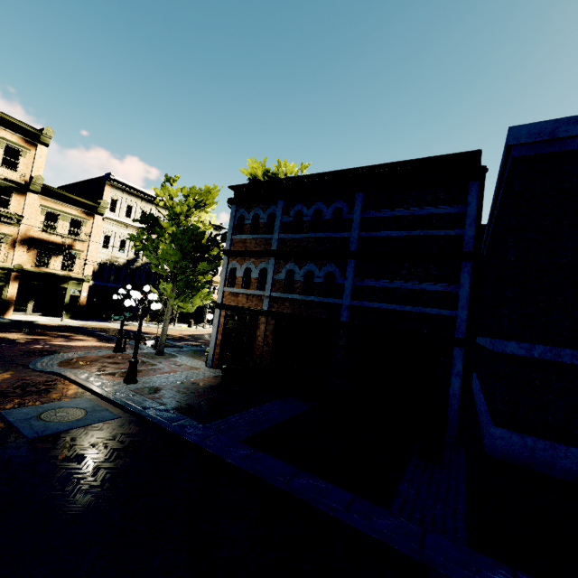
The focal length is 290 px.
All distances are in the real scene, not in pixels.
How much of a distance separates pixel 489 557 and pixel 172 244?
54.3ft

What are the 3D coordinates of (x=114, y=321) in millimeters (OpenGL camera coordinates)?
(-18018, -3306, -29797)

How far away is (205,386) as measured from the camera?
465 inches

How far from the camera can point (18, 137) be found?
73.8ft

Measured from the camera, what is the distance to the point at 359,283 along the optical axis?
37.9 feet

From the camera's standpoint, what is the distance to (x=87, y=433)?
7059mm

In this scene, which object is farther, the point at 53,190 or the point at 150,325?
the point at 150,325

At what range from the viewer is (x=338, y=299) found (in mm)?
11859

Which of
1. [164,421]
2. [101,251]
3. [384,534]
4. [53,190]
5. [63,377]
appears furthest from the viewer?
[101,251]

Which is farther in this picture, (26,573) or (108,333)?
(108,333)

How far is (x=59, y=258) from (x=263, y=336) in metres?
22.9

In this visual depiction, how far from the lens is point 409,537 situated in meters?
4.84

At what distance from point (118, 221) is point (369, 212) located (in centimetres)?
2758

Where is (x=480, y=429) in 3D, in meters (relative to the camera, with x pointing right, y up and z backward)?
(7.77, -5.71, -11.76)

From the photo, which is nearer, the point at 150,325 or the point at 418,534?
the point at 418,534

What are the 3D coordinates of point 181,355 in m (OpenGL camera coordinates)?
(-6.37, -3.95, -17.20)

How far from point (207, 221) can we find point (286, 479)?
670 inches

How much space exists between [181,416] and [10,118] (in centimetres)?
2752

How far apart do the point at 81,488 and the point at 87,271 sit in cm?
2718

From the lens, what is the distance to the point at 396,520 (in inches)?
205

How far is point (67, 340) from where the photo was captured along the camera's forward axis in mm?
17719

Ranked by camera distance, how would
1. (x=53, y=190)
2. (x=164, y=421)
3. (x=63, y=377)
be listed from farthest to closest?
(x=53, y=190) → (x=63, y=377) → (x=164, y=421)

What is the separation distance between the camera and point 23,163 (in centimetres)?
2284
